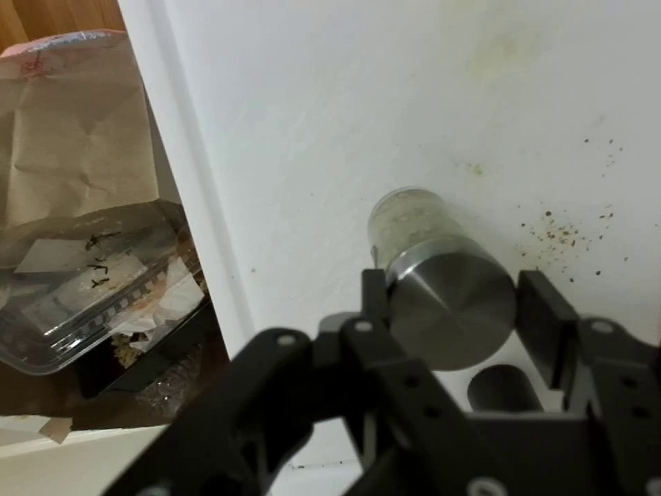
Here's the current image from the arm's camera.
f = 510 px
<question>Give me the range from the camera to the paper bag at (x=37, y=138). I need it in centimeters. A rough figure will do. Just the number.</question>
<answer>45</answer>
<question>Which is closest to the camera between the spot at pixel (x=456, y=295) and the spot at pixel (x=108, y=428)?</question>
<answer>spot at pixel (x=456, y=295)</answer>
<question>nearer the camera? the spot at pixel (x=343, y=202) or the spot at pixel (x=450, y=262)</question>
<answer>spot at pixel (x=450, y=262)</answer>
